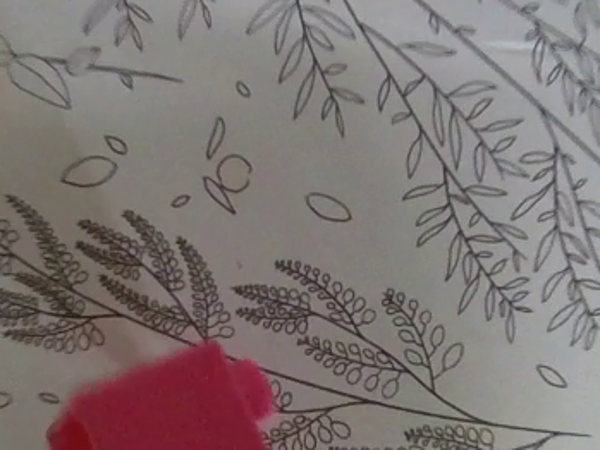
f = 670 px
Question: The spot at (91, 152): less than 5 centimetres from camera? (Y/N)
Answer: N

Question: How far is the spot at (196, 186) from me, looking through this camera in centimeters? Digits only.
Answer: 11.0

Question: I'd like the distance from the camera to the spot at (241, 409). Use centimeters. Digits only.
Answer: 8.6

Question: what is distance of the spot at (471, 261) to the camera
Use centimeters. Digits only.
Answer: 11.7

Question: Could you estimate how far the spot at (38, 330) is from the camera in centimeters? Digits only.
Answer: 10.4

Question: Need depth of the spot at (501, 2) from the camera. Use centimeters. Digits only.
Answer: 12.0

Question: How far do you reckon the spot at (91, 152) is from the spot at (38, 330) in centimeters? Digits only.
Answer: 3.1

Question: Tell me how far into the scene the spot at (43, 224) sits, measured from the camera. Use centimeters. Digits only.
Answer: 10.5

